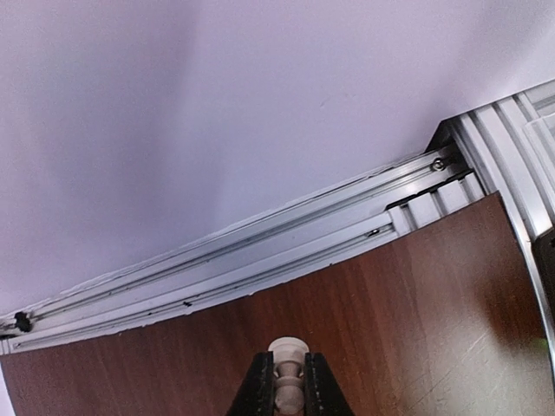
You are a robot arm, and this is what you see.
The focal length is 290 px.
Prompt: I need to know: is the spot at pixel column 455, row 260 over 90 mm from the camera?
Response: yes

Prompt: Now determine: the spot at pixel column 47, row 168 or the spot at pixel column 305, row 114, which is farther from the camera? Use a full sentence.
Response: Of the spot at pixel column 47, row 168 and the spot at pixel column 305, row 114, the one with the larger depth is the spot at pixel column 305, row 114.

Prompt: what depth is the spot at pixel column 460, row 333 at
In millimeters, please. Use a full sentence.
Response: The range from the camera to the spot at pixel column 460, row 333 is 179 mm.

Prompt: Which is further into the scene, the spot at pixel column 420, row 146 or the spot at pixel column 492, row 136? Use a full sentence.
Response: Between the spot at pixel column 420, row 146 and the spot at pixel column 492, row 136, the object deeper in the scene is the spot at pixel column 420, row 146.

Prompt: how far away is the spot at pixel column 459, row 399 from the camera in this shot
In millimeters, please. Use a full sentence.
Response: Measured from the camera, the spot at pixel column 459, row 399 is 166 mm away.

